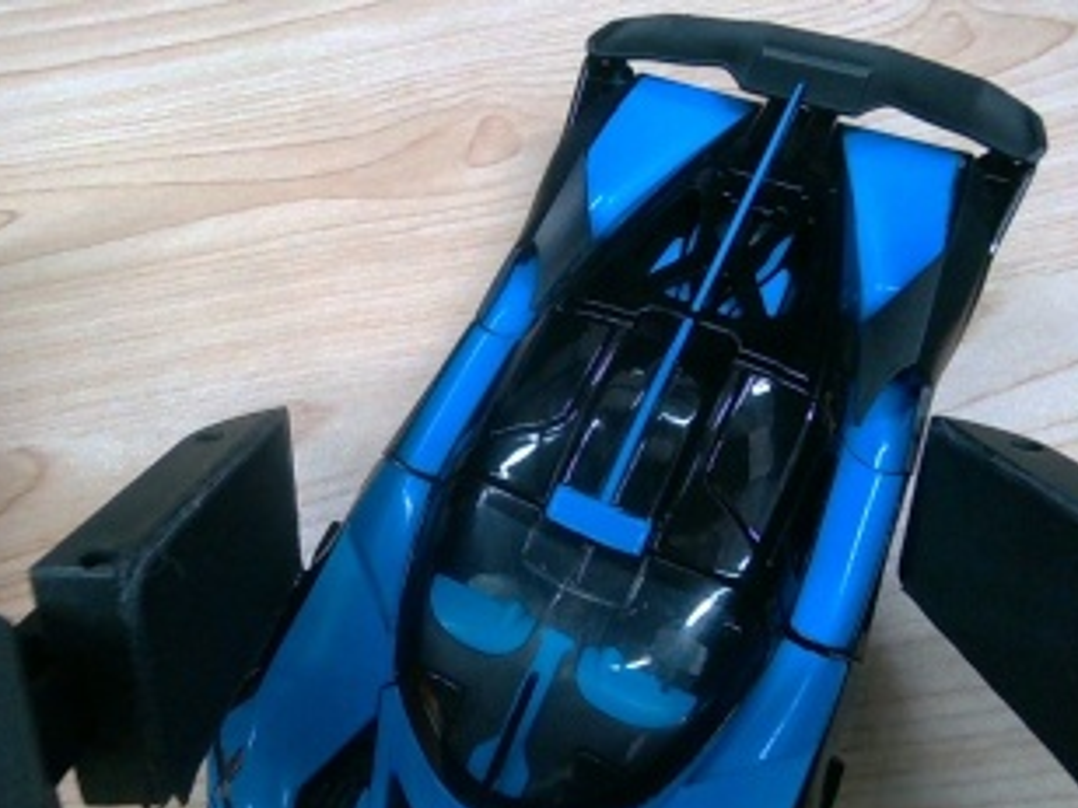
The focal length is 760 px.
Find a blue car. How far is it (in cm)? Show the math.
Location: (568, 645)
Edges: (423, 400), (886, 550)
Size in the image = sqrt((886 - 423)**2 + (550 - 400)**2) = 487 px
Physical size ~ 5.4 cm
Depth = focal length * physical size / size in the image = 760 * 5.4 / 487 = 8.4 cm
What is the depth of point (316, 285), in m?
0.15
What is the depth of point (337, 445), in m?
0.13
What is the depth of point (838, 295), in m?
0.09
